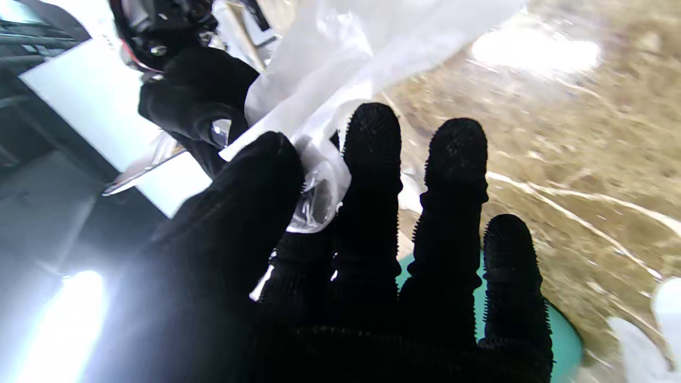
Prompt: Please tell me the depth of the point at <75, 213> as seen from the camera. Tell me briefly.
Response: It's 2.44 m away.

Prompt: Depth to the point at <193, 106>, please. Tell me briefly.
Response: I'd estimate 0.18 m.

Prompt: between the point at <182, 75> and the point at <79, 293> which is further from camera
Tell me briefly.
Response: The point at <79, 293> is more distant.

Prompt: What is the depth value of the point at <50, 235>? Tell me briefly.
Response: Looks like 2.19 m.

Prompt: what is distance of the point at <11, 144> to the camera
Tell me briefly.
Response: The camera is 2.29 m from the point at <11, 144>.

